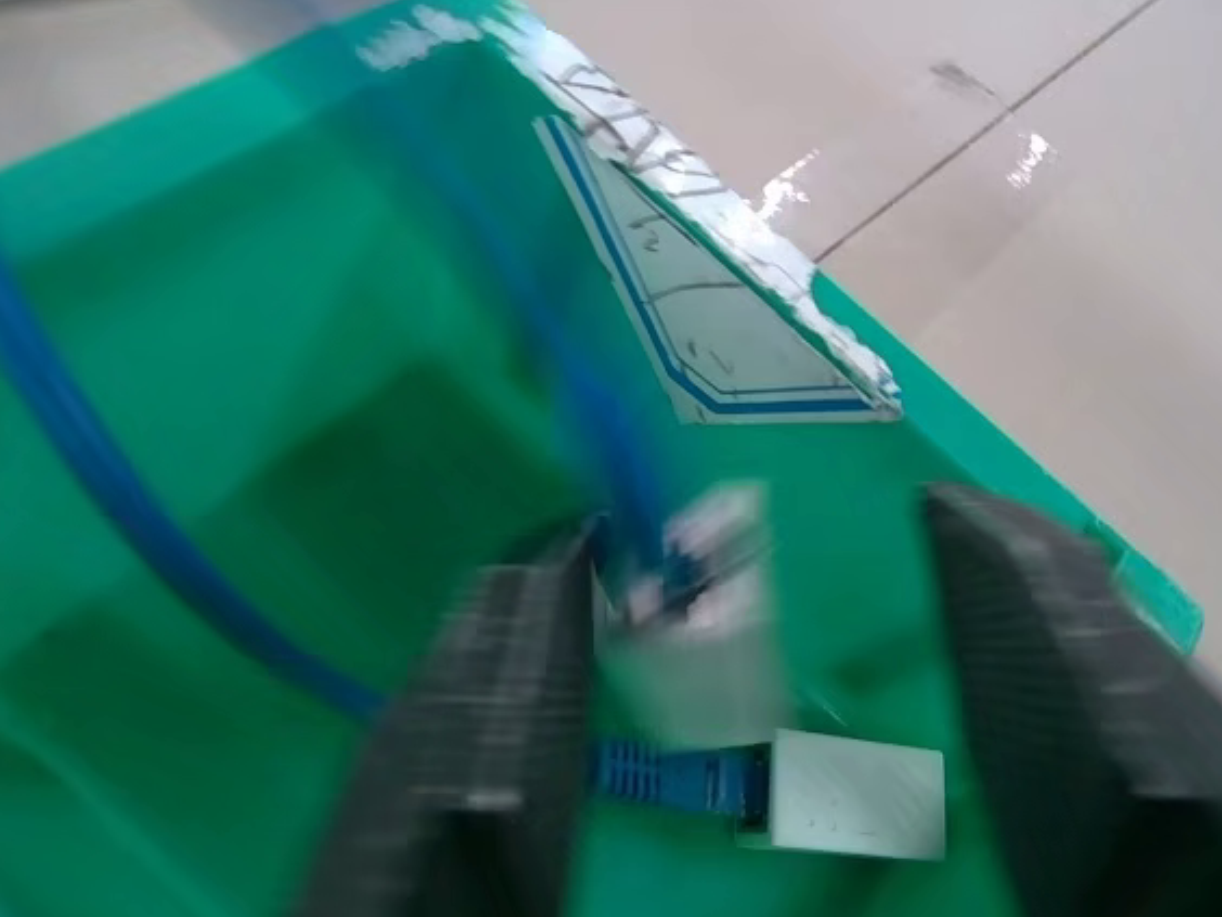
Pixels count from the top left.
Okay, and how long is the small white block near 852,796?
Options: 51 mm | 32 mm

32 mm

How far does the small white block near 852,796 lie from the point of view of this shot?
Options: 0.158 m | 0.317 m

0.158 m

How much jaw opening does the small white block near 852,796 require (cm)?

2.0 cm

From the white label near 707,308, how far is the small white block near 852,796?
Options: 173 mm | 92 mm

92 mm

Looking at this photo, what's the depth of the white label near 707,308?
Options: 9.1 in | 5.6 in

5.6 in

